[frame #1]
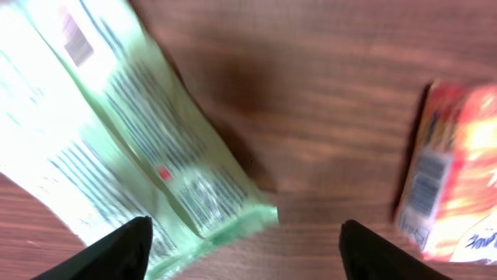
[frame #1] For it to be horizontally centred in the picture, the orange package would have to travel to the left.
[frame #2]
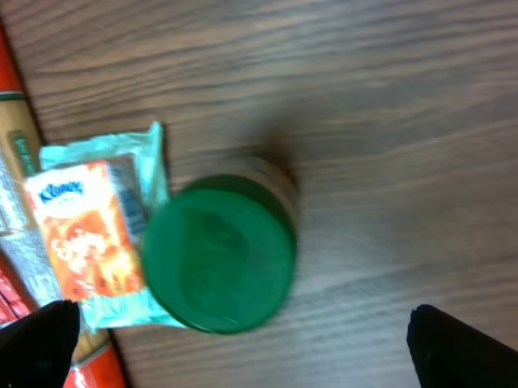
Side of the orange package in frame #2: left.
